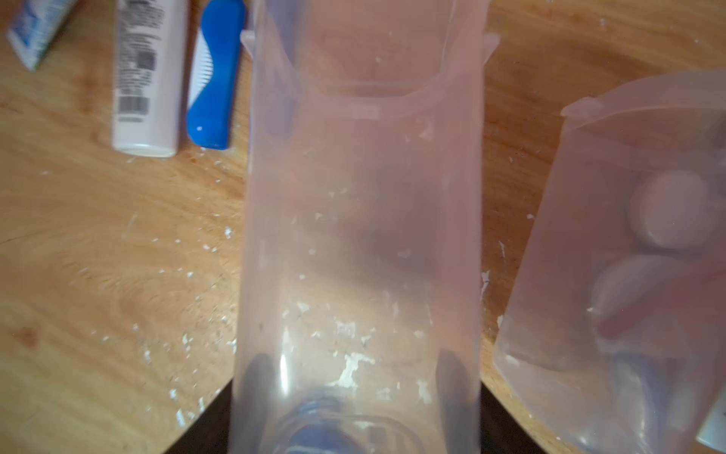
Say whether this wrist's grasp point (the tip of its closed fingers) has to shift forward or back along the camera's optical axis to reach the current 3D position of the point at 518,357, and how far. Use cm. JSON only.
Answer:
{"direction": "forward", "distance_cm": 6.8}

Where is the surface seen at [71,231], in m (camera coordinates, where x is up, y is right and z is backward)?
(-0.007, -0.204, -0.182)

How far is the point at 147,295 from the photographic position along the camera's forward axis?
0.178 m

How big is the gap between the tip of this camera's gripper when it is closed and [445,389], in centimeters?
3.6

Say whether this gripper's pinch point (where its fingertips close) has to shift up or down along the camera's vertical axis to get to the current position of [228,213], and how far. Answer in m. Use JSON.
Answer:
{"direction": "up", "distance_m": 0.056}

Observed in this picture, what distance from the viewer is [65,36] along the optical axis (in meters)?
0.187

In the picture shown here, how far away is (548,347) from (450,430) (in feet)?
0.378

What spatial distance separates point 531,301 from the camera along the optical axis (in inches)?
6.45

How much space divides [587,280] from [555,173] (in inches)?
2.65

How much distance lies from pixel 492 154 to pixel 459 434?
0.484 feet

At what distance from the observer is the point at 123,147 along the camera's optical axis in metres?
0.162

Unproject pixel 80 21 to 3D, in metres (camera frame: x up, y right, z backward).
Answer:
(0.137, -0.202, -0.186)

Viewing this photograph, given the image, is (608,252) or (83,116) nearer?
(608,252)

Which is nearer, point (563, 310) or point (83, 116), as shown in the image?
point (563, 310)

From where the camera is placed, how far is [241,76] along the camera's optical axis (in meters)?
0.180

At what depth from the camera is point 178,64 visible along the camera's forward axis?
0.174 meters

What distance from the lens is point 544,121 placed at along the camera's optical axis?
16.7 cm

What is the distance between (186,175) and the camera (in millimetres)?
179

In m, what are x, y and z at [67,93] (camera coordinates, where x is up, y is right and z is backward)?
(0.087, -0.211, -0.186)

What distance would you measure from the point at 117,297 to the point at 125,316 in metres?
0.014

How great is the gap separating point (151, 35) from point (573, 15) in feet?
0.905

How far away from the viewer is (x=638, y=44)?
0.165 metres

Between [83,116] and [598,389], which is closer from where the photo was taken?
[598,389]

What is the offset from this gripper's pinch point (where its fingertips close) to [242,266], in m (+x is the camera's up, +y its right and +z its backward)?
(0.022, -0.078, -0.079)

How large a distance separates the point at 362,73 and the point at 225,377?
21.4cm
